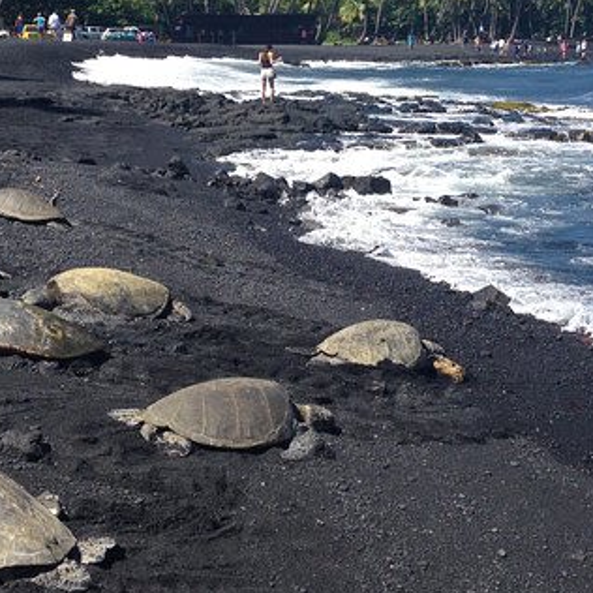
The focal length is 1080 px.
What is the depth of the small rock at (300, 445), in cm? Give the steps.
Edge pixels: (281, 457), (322, 436)
Actual size ≈ 27.0 cm
Size in the image = √((322 - 281)² + (457 - 436)²) = 46 px
Distance from the camera = focal length × actual size / size in the image = 1080 × 27.0 / 46 = 633.9 cm
